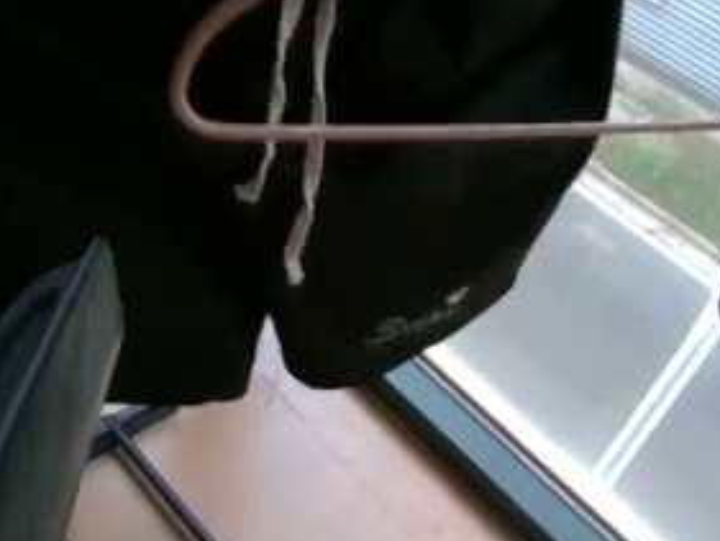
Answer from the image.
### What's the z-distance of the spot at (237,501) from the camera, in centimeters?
Roughly 118.7 cm.

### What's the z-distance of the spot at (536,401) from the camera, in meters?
The spot at (536,401) sits about 1.371 m away.

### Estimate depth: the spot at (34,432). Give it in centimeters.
About 11.0 cm.

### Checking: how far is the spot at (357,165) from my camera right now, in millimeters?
Approximately 404 mm.

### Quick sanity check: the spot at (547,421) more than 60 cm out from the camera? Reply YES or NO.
YES

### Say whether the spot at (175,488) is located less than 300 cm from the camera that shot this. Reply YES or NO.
YES

